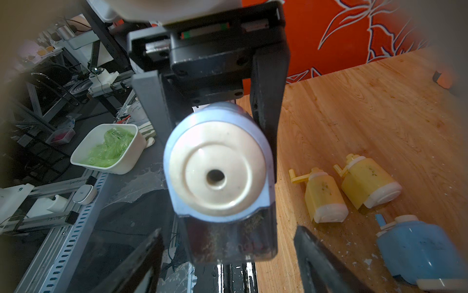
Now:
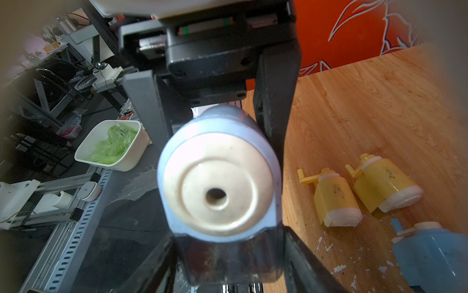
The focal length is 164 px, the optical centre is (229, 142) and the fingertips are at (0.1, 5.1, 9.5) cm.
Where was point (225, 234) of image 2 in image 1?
[223, 213]
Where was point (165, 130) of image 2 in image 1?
[169, 124]
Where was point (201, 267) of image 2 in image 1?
[203, 250]
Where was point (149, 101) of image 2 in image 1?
[154, 98]
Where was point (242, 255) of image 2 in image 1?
[240, 236]
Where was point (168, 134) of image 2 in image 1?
[172, 128]
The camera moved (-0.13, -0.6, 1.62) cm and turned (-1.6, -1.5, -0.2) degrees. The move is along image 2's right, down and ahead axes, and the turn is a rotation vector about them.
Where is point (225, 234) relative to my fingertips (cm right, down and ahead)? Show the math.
In image 1: (223, 213)
Lens distortion: small
With the camera's turn undone = (223, 213) rotated by (1.6, 1.5, 0.2) degrees = (227, 208)
Shift in y = 208 - 234 = -26 px
Pixels from centre = 208 - 142 = 66 px
Depth = (focal length * move down - pixels from centre * move ahead) / shift = (164 * (-0.6) - 66 * 1.62) / (-26) = (-98.4 - 106.92) / (-26) = -205.32 / (-26) = 7.9 cm
Right of the camera: about -0.2 cm
Down from the camera: about 4.1 cm
From the fingertips = (right, down, depth) - fingertips = (-0.2, 4.1, 7.9) - (0.1, 5.1, 9.5) = (-0.3, -1.0, -1.6) cm
Would the fingertips close on that exact spot? maybe
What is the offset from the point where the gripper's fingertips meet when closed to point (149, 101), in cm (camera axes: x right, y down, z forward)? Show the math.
In image 1: (154, 98)
Lens distortion: small
With the camera's turn undone = (154, 98) rotated by (1.6, 1.5, 0.2) degrees = (159, 93)
Shift in x = 159 - 149 = 10 px
Pixels from centre = 159 - 229 = -70 px
Depth = (focal length * move right - pixels from centre * move ahead) / shift = (164 * (-0.13) - (-70) * 1.62) / 10 = (-21.32 - (-113.4)) / 10 = 92.08 / 10 = 9.2 cm
Right of the camera: about -4.5 cm
Down from the camera: about -2.1 cm
From the fingertips = (right, down, depth) - fingertips = (-4.5, -2.1, 9.2) - (0.1, 5.1, 9.5) = (-4.6, -7.2, -0.3) cm
Would the fingertips close on that exact spot? no
